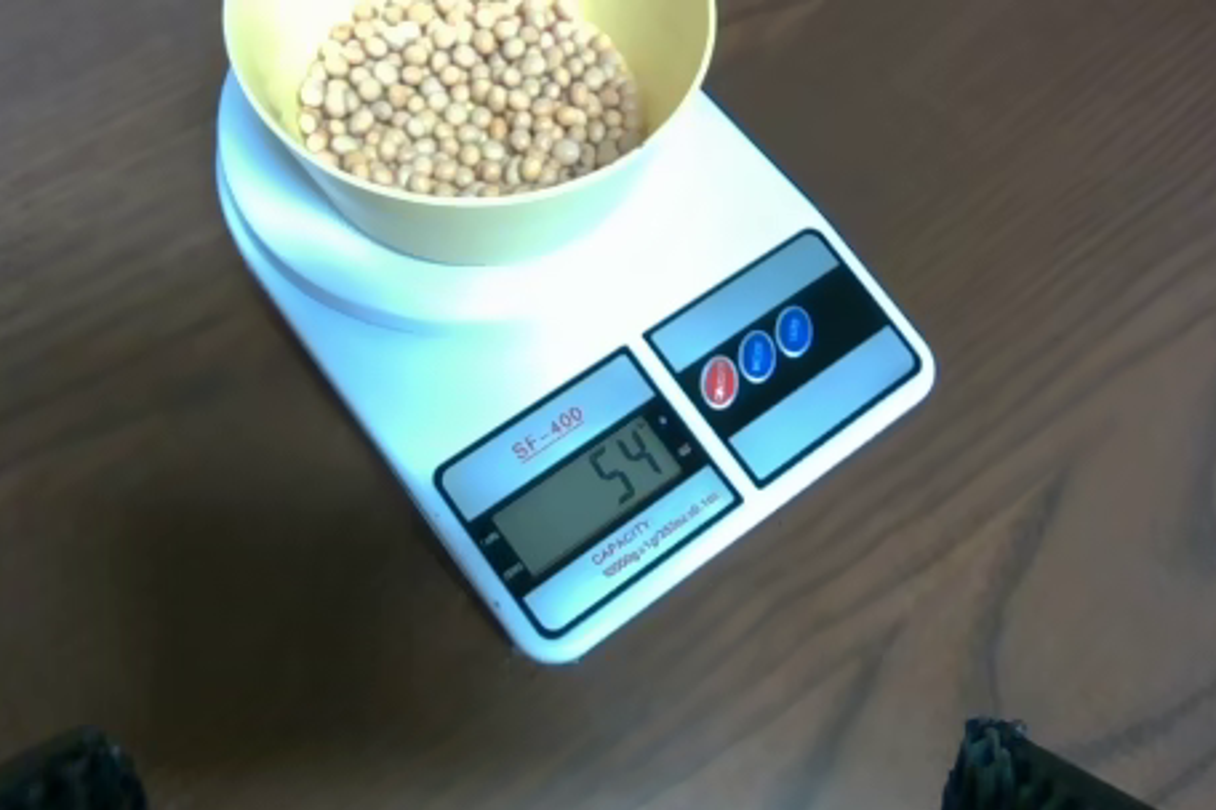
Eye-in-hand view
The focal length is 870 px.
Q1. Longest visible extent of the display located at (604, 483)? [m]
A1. 0.051 metres

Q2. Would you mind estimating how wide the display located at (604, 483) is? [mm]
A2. 20 millimetres

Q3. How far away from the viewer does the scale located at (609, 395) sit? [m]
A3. 0.244 metres

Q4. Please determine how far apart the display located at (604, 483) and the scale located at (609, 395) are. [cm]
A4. 2.6 centimetres

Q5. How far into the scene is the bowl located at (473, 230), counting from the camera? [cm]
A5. 21.4 centimetres

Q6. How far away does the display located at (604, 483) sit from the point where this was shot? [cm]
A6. 23.8 centimetres

